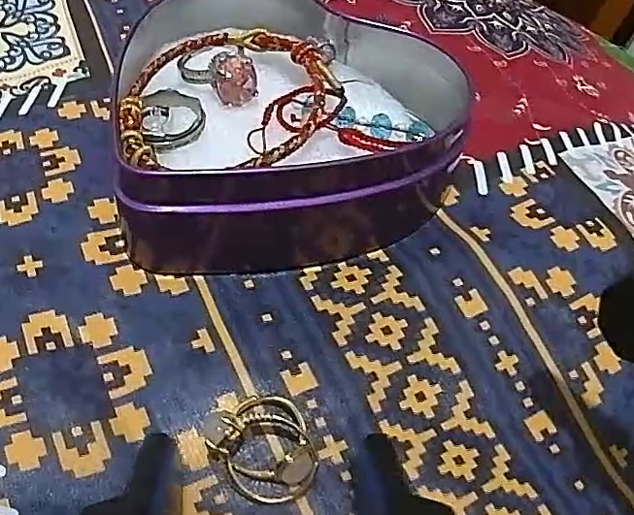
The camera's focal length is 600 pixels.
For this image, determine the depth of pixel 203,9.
Approximately 17.9 centimetres.
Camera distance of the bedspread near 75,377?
About 12.6 centimetres.
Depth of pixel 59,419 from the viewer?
Looks like 11.9 centimetres.
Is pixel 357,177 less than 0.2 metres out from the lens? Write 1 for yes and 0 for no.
1
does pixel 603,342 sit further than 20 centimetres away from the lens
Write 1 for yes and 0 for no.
0
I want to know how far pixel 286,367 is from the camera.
Around 13.7 centimetres.
